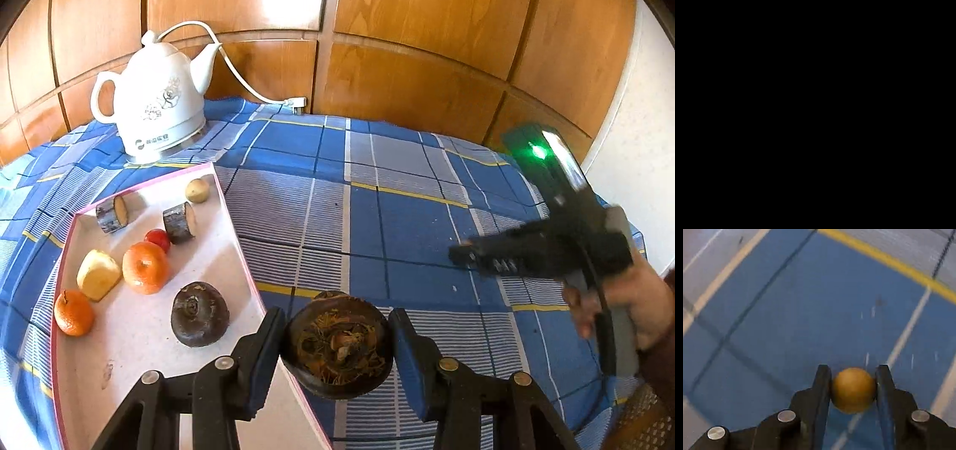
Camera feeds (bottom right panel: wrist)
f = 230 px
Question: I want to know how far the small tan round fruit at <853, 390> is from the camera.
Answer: 4.4 inches

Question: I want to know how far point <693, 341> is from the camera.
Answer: 5.9 inches

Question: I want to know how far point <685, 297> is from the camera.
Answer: 6.3 inches

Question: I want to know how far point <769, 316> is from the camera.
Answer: 5.9 inches

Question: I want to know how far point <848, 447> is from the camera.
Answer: 4.8 inches

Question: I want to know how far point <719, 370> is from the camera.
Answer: 5.6 inches

